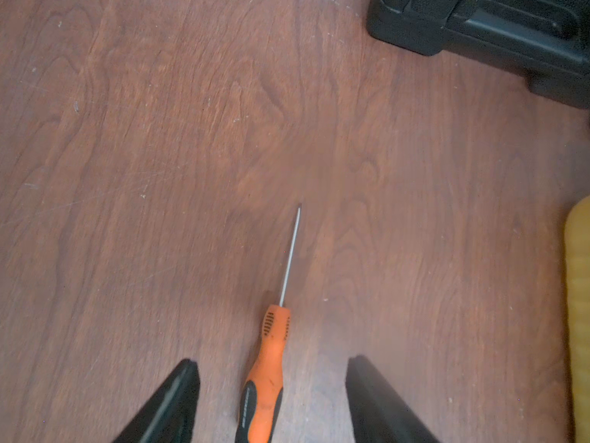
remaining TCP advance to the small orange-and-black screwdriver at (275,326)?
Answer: 5.9 centimetres.
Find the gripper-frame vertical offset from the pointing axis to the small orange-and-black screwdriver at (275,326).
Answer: 4.7 centimetres down.
